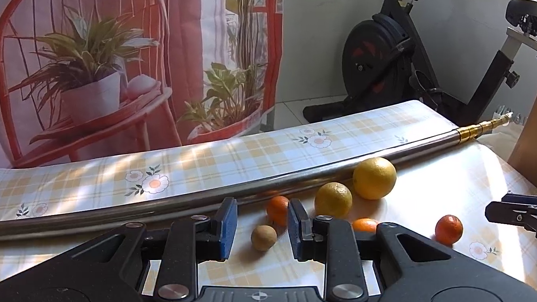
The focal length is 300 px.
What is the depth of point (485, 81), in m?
0.74
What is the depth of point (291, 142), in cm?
48.7
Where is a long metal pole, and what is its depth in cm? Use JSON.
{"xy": [187, 203], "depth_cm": 33.1}
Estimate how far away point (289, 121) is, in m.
1.50
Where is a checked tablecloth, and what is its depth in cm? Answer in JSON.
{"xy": [444, 151], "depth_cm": 46.2}
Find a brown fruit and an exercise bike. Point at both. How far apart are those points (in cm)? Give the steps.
Brown fruit: at (264, 238), depth ≈ 29.9 cm
Exercise bike: at (404, 57), depth ≈ 108.6 cm
Offset across the image ≈ 73.0 cm
Depth offset = 108.6 − 29.9 = 78.7 cm
Total distance = √(offset across the image² + depth offset²) = √(73.0² + 78.7²) = 107.3 cm
